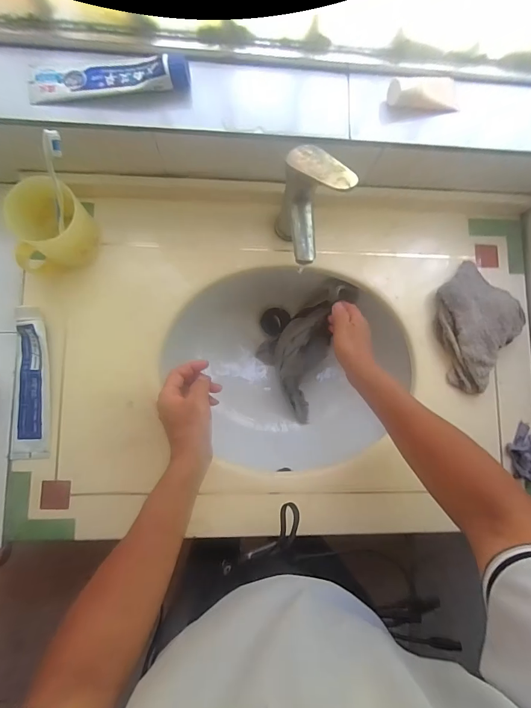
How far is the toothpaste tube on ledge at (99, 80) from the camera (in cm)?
43.1
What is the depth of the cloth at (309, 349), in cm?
66.4
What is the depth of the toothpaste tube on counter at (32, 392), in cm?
51.5
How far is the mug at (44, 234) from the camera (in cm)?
49.7
